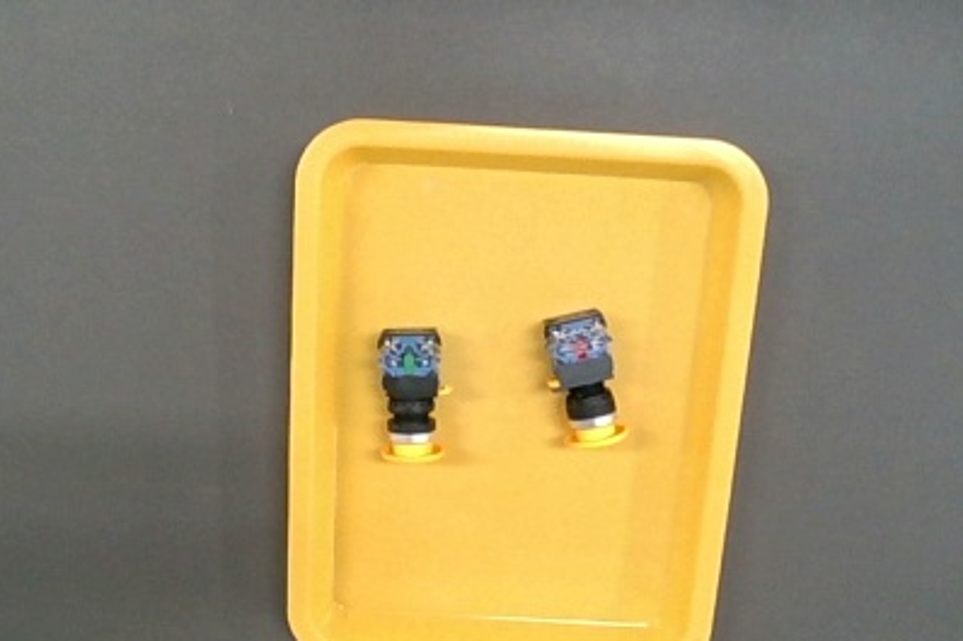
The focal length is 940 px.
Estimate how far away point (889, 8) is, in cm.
52.4
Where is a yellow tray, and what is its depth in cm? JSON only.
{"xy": [526, 555], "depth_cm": 60.1}
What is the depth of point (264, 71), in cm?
54.0
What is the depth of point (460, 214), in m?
0.552
